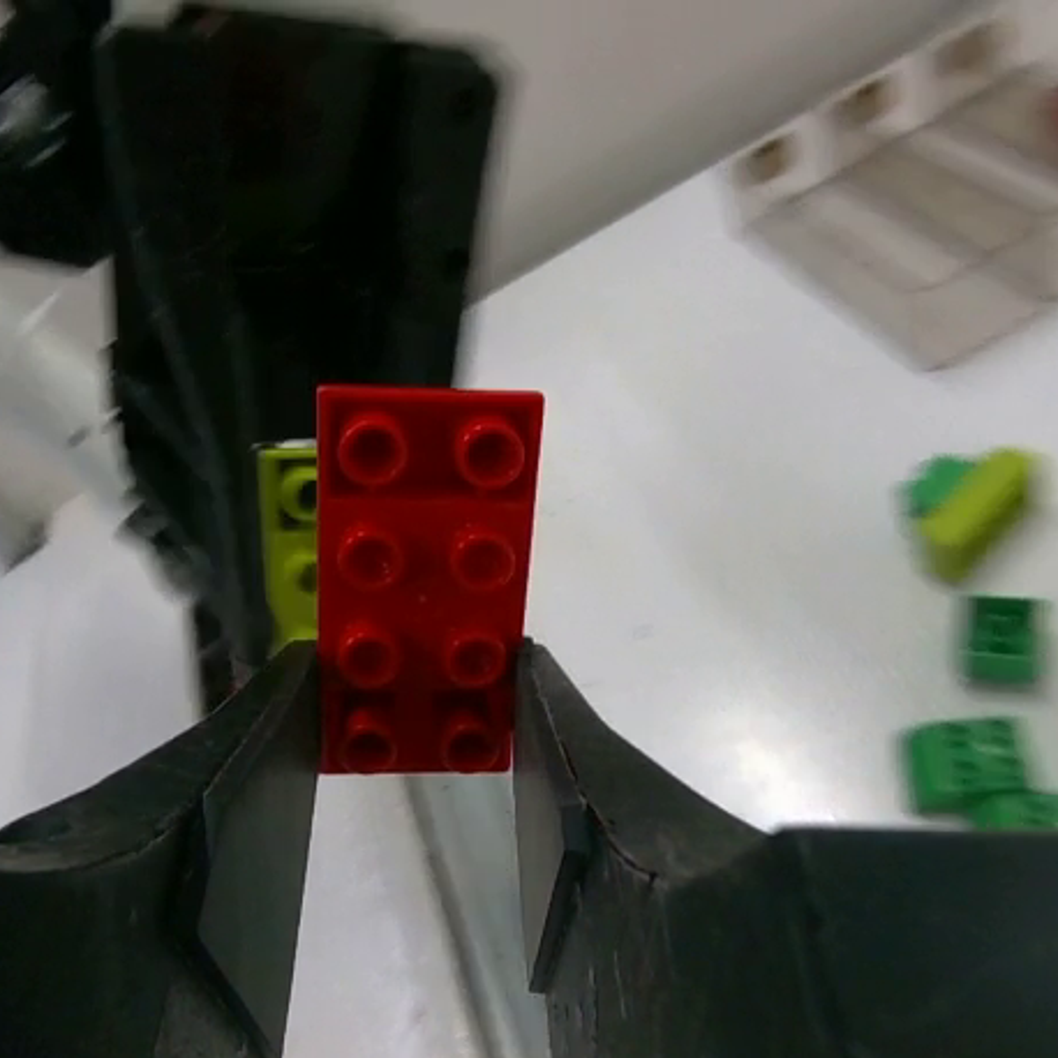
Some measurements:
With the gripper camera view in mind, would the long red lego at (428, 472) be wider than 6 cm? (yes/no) No
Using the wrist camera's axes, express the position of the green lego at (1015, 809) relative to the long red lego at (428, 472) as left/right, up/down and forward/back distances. Right: 22 cm, then down: 11 cm, then forward: 21 cm
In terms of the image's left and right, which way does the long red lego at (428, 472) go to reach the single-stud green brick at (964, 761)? Right
